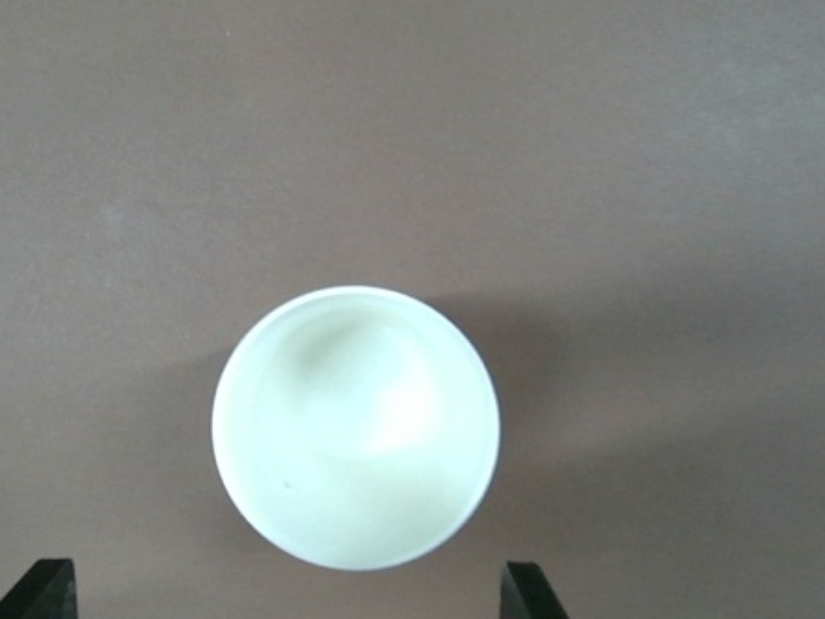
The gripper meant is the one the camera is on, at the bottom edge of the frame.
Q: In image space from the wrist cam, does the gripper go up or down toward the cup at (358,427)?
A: The gripper should go up.
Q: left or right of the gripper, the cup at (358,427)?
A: Confirmed: right.
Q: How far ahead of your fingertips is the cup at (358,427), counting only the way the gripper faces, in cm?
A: 11.1 centimeters.
